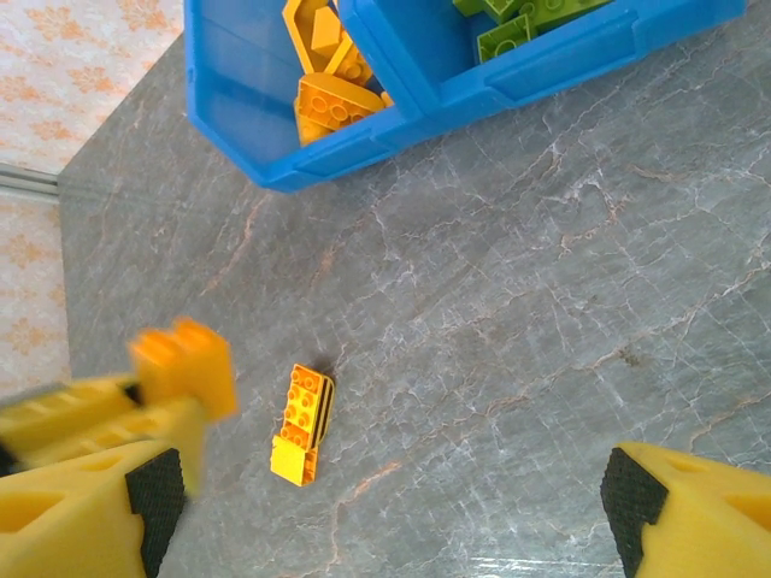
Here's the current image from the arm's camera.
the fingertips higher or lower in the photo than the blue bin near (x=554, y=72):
Lower.
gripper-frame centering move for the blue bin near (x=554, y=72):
Right: 8.6 cm / up: 6.5 cm.
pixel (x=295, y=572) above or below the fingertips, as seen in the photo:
Below.
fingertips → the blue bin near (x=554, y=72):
22.8 cm.
